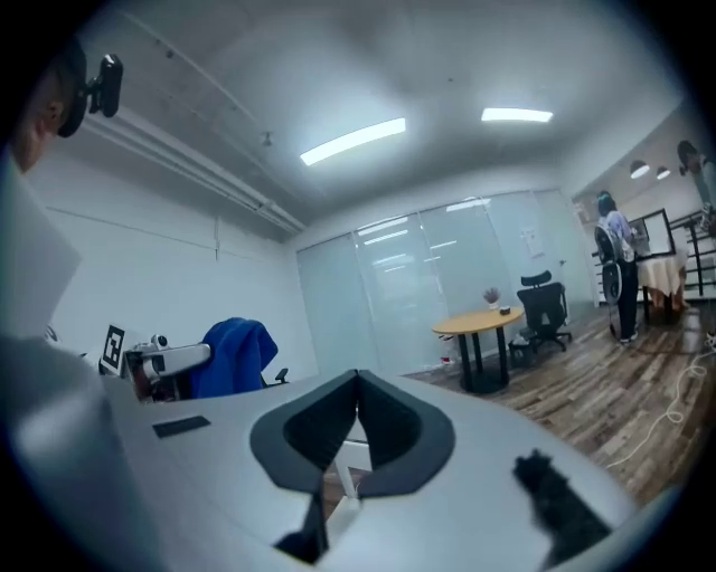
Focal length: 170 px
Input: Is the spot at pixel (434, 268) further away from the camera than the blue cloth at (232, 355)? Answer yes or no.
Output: yes
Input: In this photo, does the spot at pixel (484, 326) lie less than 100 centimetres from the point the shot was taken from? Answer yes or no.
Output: no
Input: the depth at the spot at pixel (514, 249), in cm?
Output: around 203.1 centimetres
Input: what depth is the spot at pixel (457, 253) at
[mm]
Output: around 2253 millimetres
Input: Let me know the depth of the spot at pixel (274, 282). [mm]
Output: around 2509 millimetres
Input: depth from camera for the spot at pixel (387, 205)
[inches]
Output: around 99.2 inches
